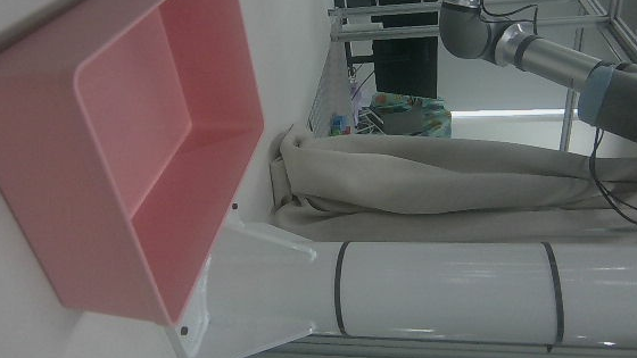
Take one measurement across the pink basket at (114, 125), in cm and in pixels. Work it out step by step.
Actual size ≈ 25.1 cm
Edges: (78, 6), (209, 249)
Apparent size = √((209 - 78)² + (249 - 6)²) = 276 px
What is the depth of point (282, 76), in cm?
118.3
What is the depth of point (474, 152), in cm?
108.9
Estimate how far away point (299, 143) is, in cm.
116.4
